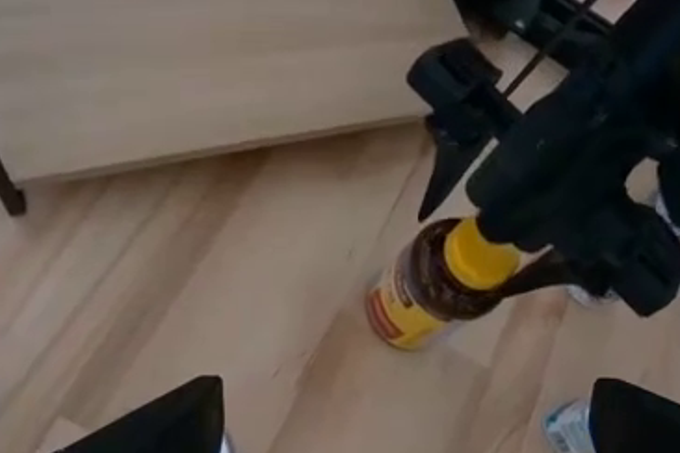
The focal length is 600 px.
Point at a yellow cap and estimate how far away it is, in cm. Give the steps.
Position in the image: (480, 262)
Edges: (447, 236), (507, 279)
Size in the image = sqrt((507 - 447)^2 + (279 - 236)^2) = 74 px
Real size ≈ 4.6 cm
Distance from the camera = focal length * real size / size in the image = 600 * 4.6 / 74 = 37.3 cm
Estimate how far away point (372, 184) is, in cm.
52.5
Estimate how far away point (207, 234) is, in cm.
46.4
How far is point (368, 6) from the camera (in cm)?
52.1
